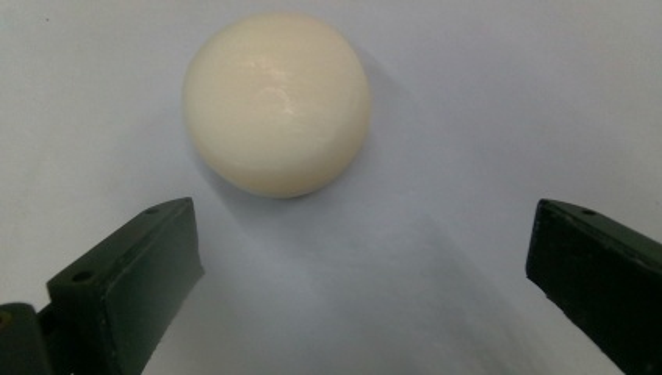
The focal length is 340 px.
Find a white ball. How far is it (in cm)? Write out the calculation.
Position in the image: (277, 89)
Endpoints: (196, 146), (359, 64)
Size in the image = sqrt((359 - 196)^2 + (146 - 64)^2) = 182 px
Real size: about 6.3 cm
Depth = focal length * real size / size in the image = 340 * 6.3 / 182 = 11.8 cm
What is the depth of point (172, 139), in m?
0.149
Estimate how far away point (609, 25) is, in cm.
15.5
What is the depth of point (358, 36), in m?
0.159
